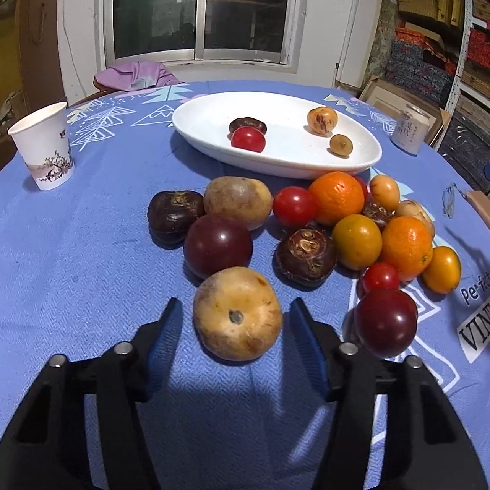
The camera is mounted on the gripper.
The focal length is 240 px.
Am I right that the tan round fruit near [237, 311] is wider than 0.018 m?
Yes

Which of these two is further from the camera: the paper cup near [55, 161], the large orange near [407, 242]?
The paper cup

